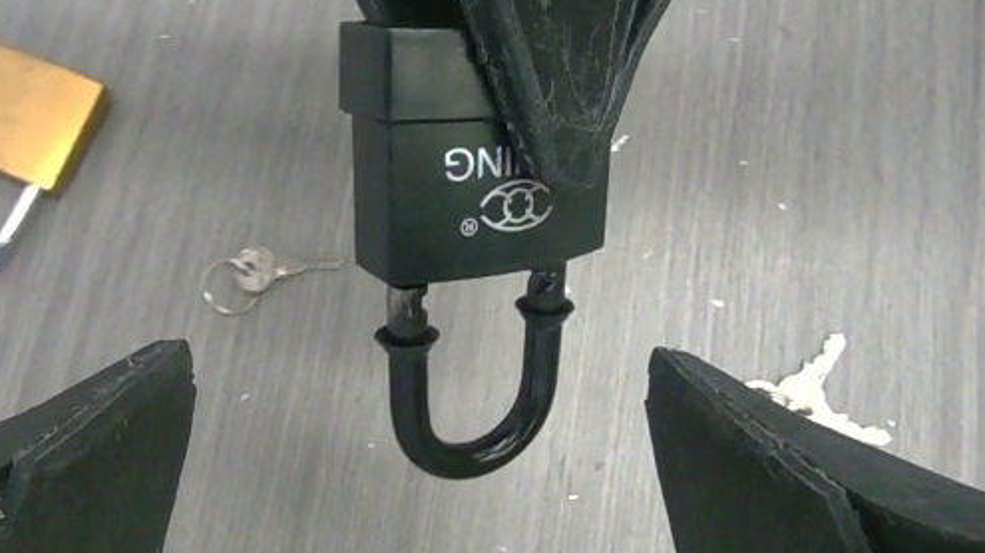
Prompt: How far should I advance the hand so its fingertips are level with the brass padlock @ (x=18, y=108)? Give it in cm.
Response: That'd be 19.4 cm.

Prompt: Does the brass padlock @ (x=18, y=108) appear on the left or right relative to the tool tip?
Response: The brass padlock @ (x=18, y=108)? left.

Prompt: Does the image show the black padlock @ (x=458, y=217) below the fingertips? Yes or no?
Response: No.

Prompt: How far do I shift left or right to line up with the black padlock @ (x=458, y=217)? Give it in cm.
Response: Roughly 0.8 cm to the right for the black padlock @ (x=458, y=217).

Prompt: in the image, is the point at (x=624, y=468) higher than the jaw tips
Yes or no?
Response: No.

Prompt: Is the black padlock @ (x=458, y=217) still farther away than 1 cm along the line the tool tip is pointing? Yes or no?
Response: yes

